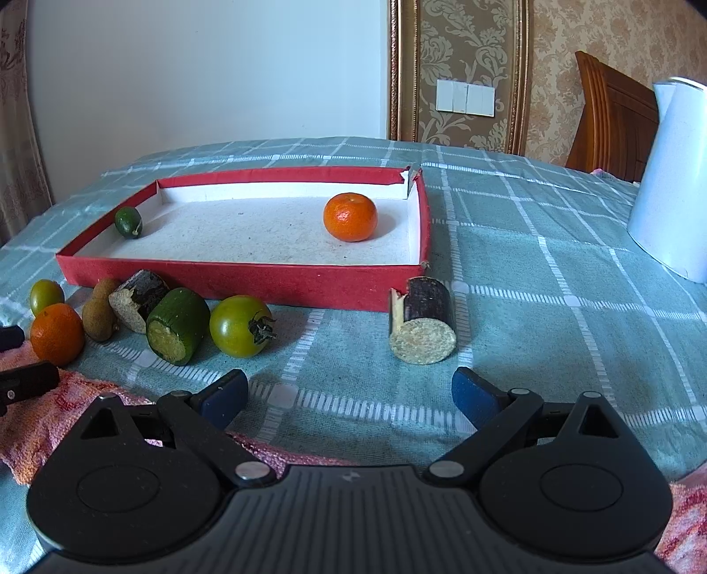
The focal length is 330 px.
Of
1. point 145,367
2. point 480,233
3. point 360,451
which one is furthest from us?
point 480,233

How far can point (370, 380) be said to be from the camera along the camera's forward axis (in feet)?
0.530

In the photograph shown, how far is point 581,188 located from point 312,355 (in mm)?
542

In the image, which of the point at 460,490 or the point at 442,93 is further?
the point at 442,93

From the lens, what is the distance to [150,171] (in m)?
0.531

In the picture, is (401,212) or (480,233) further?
(401,212)

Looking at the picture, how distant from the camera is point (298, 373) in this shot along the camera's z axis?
165 millimetres

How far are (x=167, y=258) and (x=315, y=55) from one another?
2.560 feet

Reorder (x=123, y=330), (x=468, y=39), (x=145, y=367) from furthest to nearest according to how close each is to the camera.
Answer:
(x=468, y=39)
(x=123, y=330)
(x=145, y=367)

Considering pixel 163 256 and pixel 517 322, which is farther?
pixel 163 256

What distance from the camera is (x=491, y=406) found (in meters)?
0.100

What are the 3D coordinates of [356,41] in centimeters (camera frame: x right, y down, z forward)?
(1.6, -69.2, 70.9)

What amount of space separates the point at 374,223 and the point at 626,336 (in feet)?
0.712

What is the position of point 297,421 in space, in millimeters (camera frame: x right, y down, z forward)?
(-24, 58, 142)

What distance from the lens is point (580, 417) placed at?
2.71 inches

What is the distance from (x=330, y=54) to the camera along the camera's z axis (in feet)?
2.386

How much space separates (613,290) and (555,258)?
6.3cm

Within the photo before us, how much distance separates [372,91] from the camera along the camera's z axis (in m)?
0.802

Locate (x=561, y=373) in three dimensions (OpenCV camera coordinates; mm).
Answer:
(121, 45, 157)

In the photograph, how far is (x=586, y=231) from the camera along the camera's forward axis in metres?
0.308

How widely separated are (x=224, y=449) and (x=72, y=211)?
0.589m

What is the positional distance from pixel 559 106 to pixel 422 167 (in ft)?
2.584

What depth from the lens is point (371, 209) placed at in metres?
0.257
